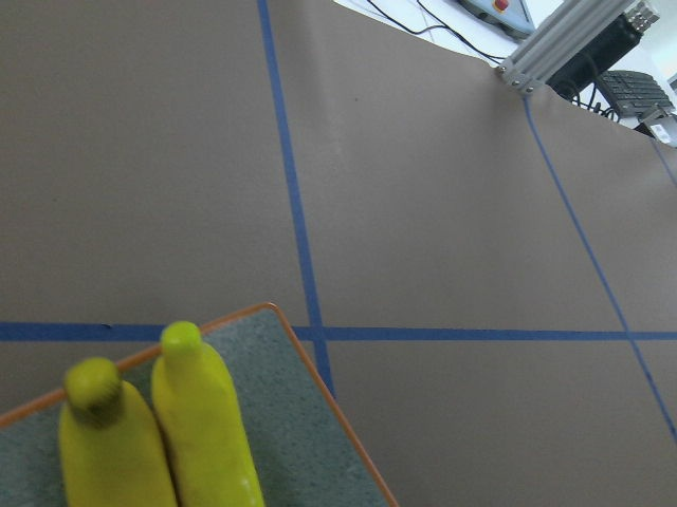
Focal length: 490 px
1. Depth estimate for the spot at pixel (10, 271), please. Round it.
0.26 m
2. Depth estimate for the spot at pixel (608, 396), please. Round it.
0.48 m
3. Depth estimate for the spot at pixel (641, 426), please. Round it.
0.48 m
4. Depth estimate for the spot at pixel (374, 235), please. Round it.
0.42 m
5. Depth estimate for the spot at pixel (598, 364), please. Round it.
0.49 m
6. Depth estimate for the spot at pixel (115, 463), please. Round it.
0.18 m
